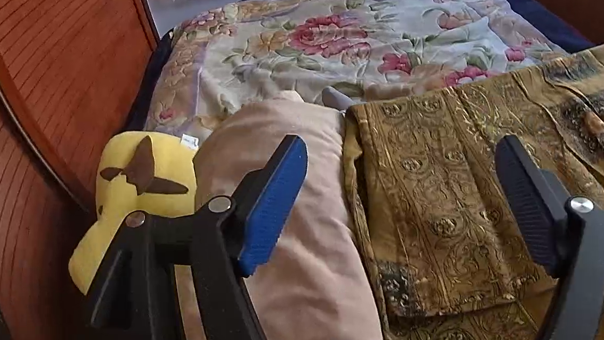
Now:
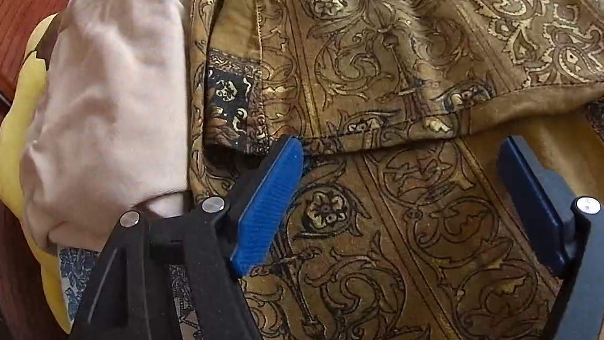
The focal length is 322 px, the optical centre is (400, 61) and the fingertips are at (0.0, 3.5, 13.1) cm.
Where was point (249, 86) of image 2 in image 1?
[406, 281]
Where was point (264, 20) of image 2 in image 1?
[404, 237]
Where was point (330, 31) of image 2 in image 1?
[450, 245]
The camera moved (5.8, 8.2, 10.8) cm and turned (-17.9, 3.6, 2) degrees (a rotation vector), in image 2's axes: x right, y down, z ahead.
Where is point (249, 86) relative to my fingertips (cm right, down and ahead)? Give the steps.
Match in image 1: (406, 281)
Lens distortion: too large to triangulate
Depth by eye ~ 12.4 cm
Right of the camera ~ -6.3 cm
Down from the camera ~ 1.0 cm
Offset = (right, down, depth) - fingertips = (-6.3, 1.0, 12.4) - (0.0, 3.5, 13.1) = (-6.3, -2.5, -0.7) cm
Is that point where the fingertips would close? no
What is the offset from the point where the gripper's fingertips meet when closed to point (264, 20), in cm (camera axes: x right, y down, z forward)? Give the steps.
Match in image 1: (404, 237)
Lens distortion: too large to triangulate
Depth by eye ~ 14.7 cm
Right of the camera ~ -6.7 cm
Down from the camera ~ -2.0 cm
Offset = (right, down, depth) - fingertips = (-6.7, -2.0, 14.7) - (0.0, 3.5, 13.1) = (-6.7, -5.5, 1.6) cm
Is that point where the fingertips would close? no
